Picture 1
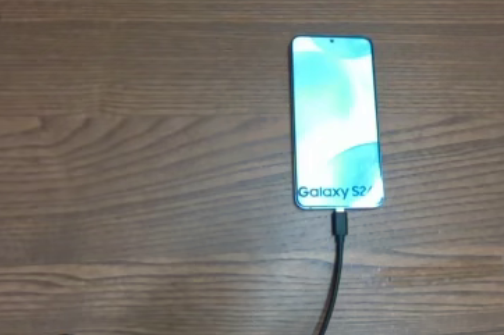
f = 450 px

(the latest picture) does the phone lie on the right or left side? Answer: Right.
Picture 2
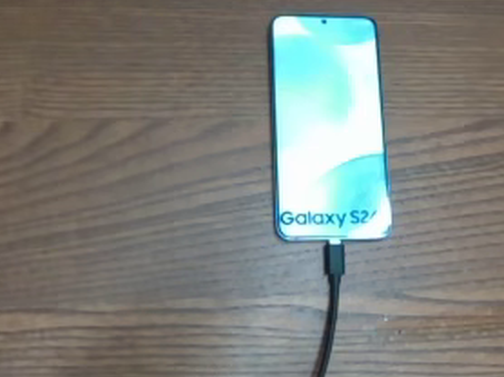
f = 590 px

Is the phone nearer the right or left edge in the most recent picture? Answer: Right.
